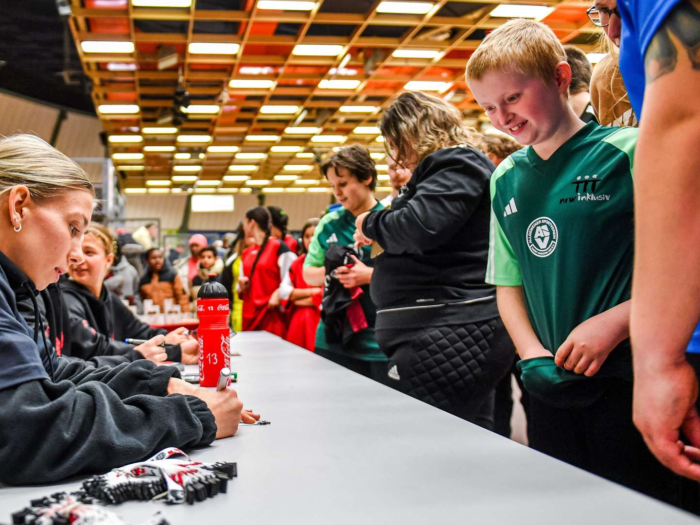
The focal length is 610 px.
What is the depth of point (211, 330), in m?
1.343
